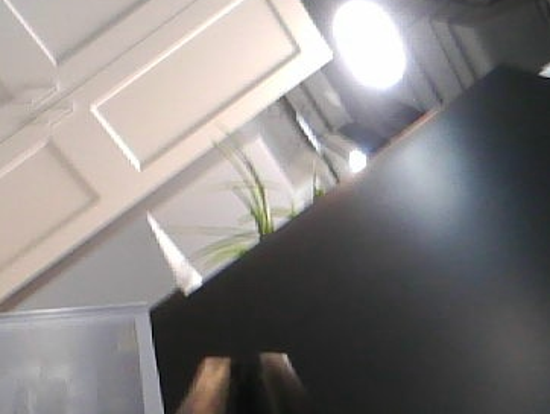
Which has the larger distance to the camera, the surface at (465, 99) or the surface at (198, 346)? Answer: The surface at (465, 99).
Who's closer to the camera, the surface at (458, 101) or the surface at (274, 43)? Answer: The surface at (458, 101).
What is the Euclidean distance between the surface at (269, 5) and the surface at (465, 99)? Answer: 202.6 centimetres.
From where this photo was taken, how far away is the surface at (404, 285)? Answer: 70.6 centimetres.
What's the range from the camera to the surface at (269, 5)? Answer: 288.4 centimetres.
